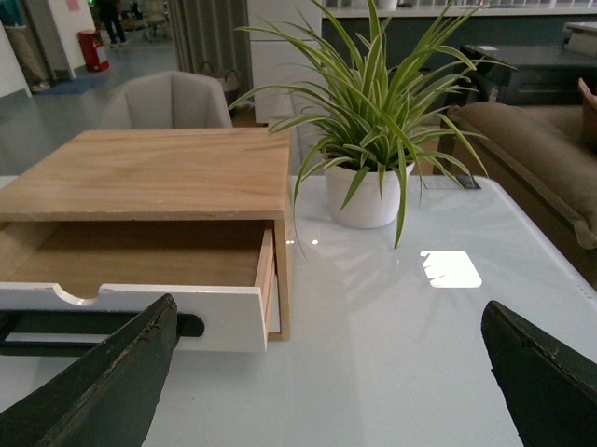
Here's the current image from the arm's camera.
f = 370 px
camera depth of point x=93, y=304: 32.3 cm
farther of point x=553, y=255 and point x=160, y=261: point x=553, y=255
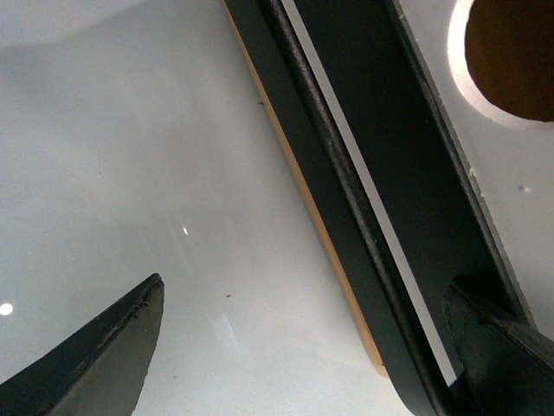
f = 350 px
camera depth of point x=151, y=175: 22.2 cm
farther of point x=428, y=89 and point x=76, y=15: point x=76, y=15
